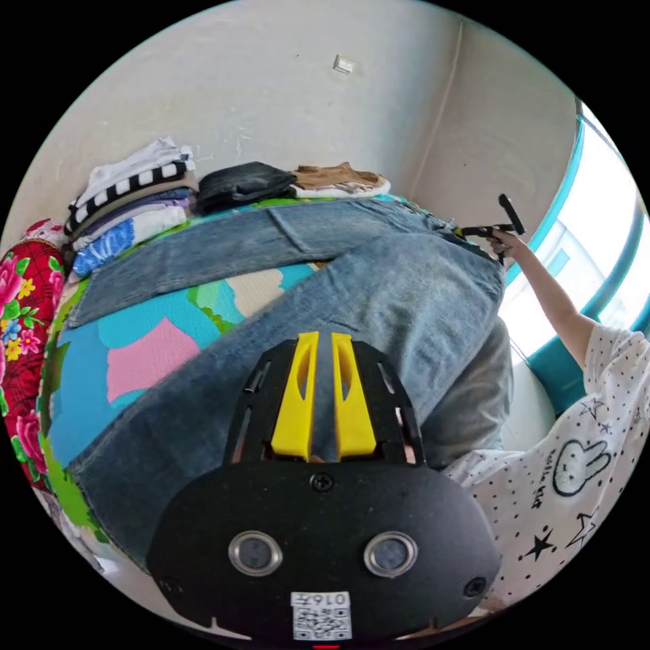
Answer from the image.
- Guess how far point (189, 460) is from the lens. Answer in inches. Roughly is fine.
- 6 inches.
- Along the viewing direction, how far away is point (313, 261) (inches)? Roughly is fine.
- 15 inches.
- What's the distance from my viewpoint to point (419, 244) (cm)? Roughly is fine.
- 40 centimetres.
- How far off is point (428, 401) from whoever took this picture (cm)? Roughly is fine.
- 24 centimetres.
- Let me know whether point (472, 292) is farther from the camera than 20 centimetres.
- Yes.
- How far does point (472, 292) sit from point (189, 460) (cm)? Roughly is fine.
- 60 centimetres.
